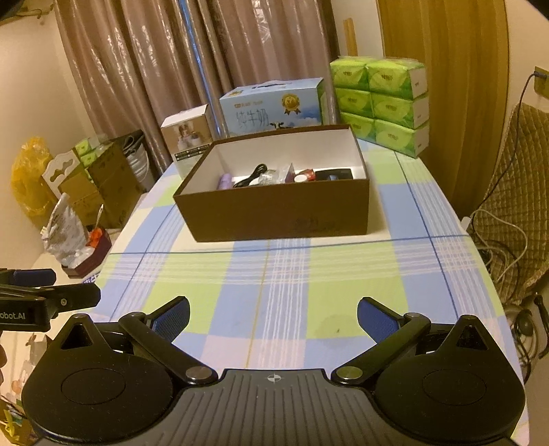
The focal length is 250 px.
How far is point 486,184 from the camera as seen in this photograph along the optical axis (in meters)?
0.78

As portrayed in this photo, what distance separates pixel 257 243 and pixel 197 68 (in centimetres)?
136.0

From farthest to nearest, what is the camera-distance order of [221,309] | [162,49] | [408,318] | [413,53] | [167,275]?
[162,49] → [413,53] → [167,275] → [221,309] → [408,318]

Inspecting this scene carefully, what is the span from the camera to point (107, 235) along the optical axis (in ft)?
3.64

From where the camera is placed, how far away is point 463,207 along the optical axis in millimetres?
864

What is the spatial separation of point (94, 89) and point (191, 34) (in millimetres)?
929

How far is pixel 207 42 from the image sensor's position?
1.15m

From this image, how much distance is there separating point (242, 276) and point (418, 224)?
1.121 ft

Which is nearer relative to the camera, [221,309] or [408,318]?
[408,318]

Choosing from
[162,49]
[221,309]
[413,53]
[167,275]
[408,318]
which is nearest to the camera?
[408,318]

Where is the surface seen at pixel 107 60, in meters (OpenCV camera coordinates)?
(-1.160, -1.234, 1.184)

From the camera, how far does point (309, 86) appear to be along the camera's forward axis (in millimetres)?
548

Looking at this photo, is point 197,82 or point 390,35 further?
point 197,82

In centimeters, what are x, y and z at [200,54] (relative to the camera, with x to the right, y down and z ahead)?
(-43.4, -108.4, 118.7)

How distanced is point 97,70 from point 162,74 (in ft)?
1.94

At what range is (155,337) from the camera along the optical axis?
0.236 feet

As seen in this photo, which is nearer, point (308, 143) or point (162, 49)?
point (308, 143)

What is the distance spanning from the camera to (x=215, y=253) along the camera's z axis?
19.36 inches

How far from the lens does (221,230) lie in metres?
0.49

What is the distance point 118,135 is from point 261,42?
130.3cm

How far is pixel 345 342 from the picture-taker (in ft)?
1.02

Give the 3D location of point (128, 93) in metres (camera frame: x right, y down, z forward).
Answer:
(-0.983, -0.976, 1.332)

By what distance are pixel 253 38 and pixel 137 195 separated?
3.918ft
